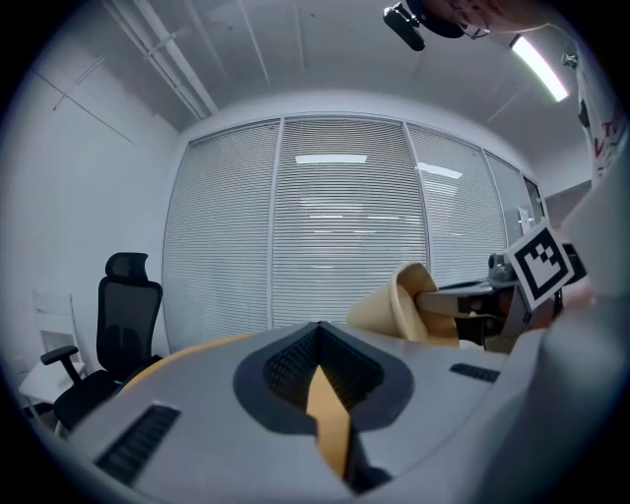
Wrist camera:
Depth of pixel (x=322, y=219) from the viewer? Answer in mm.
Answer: 859 mm.
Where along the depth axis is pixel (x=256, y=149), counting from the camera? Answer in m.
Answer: 0.920 m.
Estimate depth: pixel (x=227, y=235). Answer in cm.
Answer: 88.0 cm.
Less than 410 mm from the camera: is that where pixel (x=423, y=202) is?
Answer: No.
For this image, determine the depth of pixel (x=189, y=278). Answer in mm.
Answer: 871 mm.
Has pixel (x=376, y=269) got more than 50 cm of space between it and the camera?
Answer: Yes.
